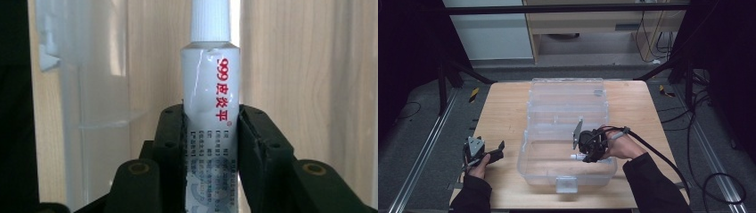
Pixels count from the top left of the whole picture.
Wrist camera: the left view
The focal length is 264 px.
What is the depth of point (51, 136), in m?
0.205
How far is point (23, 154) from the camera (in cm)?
24.2
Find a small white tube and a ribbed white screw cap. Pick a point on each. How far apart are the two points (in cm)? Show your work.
Small white tube: pixel (210, 104), depth ≈ 9.3 cm
Ribbed white screw cap: pixel (210, 18), depth ≈ 9.3 cm
Offset in the image plane ≈ 3.1 cm
Depth offset = 9.3 - 9.3 = 0.0 cm
Total distance = sqrt(offset in the image plane^2 + depth offset^2) = sqrt(3.1^2 + 0.0^2) = 3.1 cm
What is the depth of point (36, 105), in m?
0.203
